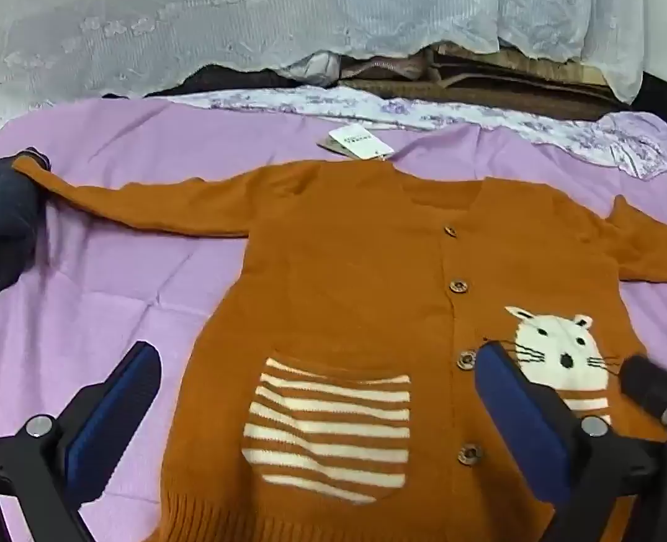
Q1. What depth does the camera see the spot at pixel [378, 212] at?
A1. 331 mm

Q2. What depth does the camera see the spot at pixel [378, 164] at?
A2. 395 mm

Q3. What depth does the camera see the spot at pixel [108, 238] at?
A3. 307 mm

